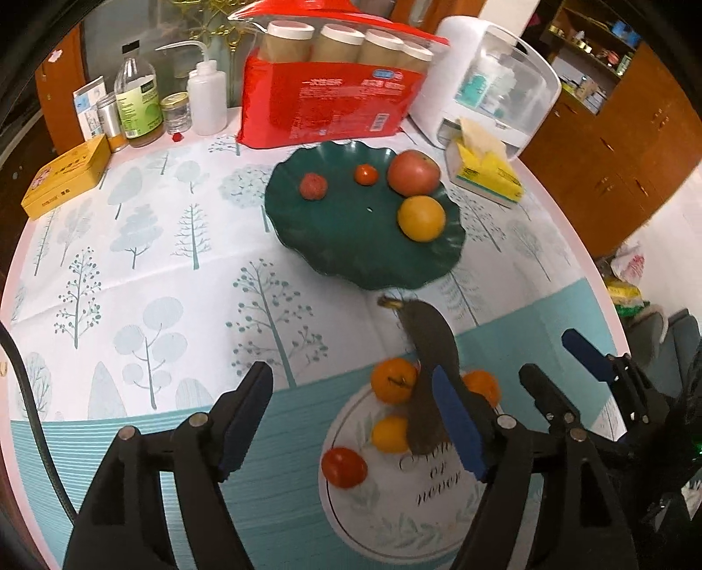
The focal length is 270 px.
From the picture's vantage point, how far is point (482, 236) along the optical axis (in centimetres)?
35.5

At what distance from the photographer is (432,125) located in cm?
41.0

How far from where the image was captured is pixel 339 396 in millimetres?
218

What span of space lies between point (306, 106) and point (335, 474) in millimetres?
405

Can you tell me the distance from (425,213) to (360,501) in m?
0.288

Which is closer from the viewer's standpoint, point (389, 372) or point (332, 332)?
point (389, 372)

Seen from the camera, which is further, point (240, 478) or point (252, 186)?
point (252, 186)

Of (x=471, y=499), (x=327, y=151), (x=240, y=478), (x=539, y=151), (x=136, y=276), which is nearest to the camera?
(x=240, y=478)

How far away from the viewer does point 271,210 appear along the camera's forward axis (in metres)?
0.261

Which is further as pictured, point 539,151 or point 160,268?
point 539,151

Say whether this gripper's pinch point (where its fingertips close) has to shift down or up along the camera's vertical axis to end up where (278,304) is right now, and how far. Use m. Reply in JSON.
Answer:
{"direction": "up", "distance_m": 0.028}

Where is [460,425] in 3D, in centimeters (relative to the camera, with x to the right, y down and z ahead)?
(3.9, 4.6, 8.2)

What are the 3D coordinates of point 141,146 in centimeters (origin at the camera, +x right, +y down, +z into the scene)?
(-35.4, -25.7, 30.1)

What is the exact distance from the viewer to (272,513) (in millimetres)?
159

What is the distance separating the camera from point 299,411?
205 millimetres

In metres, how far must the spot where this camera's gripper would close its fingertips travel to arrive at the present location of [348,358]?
0.106

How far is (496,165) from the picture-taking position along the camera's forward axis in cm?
36.4

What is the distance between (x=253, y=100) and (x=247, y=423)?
352 millimetres

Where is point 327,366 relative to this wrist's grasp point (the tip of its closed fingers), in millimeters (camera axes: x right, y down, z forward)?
(-18, 25, 97)

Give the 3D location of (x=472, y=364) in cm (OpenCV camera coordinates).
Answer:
(13.0, 7.1, 25.9)

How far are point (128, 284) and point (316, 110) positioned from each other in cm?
31.9

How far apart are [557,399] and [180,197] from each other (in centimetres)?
41.3

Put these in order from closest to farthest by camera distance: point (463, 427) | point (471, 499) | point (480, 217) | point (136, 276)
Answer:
point (463, 427), point (471, 499), point (136, 276), point (480, 217)

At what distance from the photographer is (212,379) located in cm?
19.8

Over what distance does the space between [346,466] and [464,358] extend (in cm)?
16.3

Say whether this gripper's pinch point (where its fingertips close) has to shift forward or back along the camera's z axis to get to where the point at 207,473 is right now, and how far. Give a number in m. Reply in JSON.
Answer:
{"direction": "back", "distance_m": 0.078}

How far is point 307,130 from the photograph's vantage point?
336mm
